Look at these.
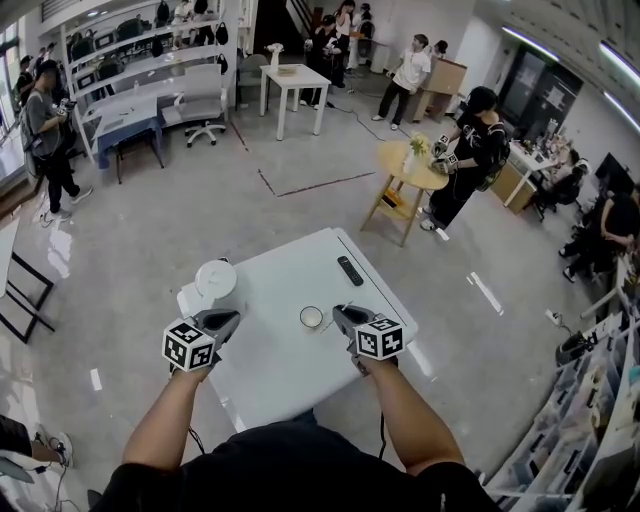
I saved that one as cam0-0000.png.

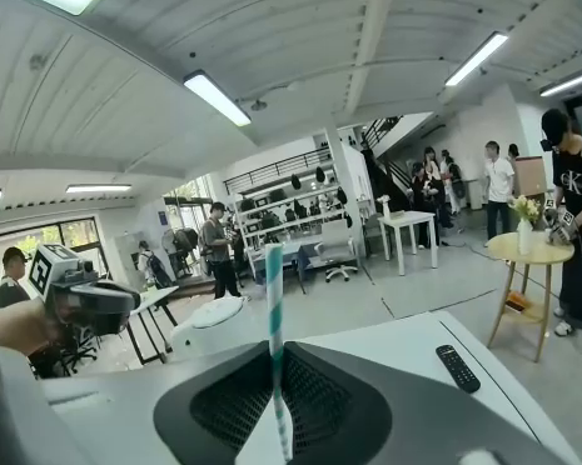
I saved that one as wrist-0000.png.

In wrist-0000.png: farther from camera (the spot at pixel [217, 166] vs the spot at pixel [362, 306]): the spot at pixel [217, 166]
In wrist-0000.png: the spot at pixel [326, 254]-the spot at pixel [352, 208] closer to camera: the spot at pixel [326, 254]
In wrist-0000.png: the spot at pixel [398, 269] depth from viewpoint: 257 centimetres
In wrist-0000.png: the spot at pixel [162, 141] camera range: 254 centimetres
